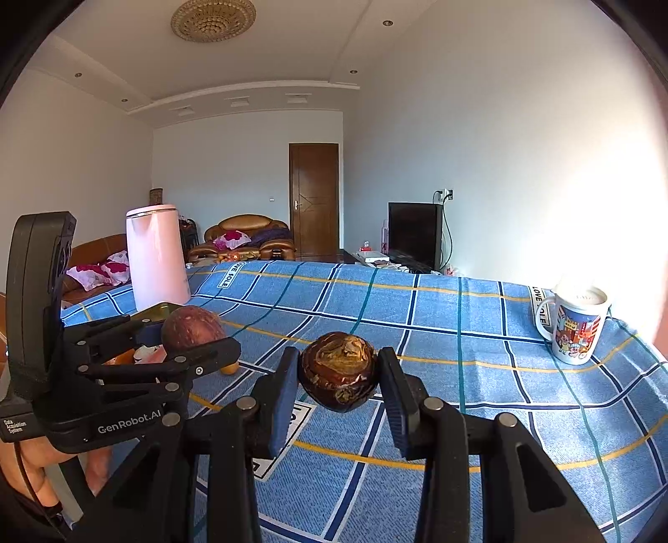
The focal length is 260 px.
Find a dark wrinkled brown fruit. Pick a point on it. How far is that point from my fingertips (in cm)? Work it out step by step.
Where the fingertips would meet: at (339, 358), depth ≈ 12.9 cm
Dark wrinkled brown fruit: at (340, 371), depth ≈ 10.5 cm
Forward = object depth − fingertip depth = 10.5 − 12.9 = -2.4 cm
Right of the fingertips ≈ 0.0 cm
Down from the fingertips ≈ -0.1 cm
Straight-line distance = √(forward² + right² + down²) = √((-2.4)² + 0.0² + (-0.1)²) = 2.4 cm
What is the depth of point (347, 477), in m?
0.152
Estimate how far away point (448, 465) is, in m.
0.049
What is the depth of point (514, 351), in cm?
29.3
